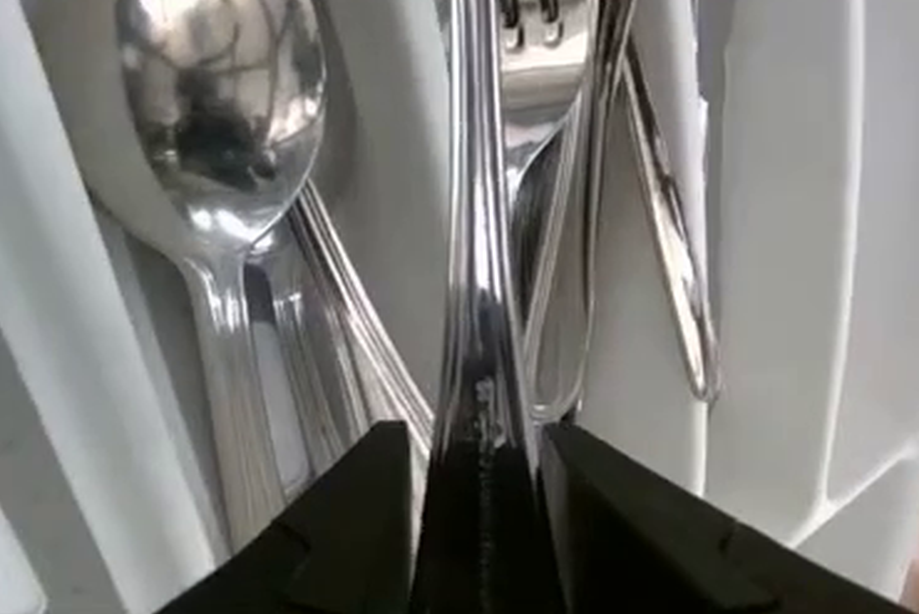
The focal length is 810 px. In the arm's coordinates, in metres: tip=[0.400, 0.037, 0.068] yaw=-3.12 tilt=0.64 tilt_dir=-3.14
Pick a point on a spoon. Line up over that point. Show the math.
Spoon: at (204, 55)
Spot straight below the gripper: (292, 360)
Error right in the image: about -0.013 m
Error up in the image: about 0.051 m
Image right, in the arm's axes = (cos(yaw), sin(yaw)) = (cos(-3.12), sin(-3.12)) = (-1.000, -0.022)
Image up, in the arm's axes = (-sin(yaw), cos(yaw)) = (0.022, -1.000)
Move = error right * image right + error up * image up = -0.013 * (-1.000, -0.022) + 0.051 * (0.022, -1.000) = (0.014, -0.051) m
Target = tip + move = (0.400, 0.037) + (0.014, -0.051) = (0.414, -0.014) m
Distance to move = sqrt(0.014^2 + (-0.051)^2) = 0.053 m
Lined up before the move (within 0.02 m)? 0.053 >= 0.02, so no
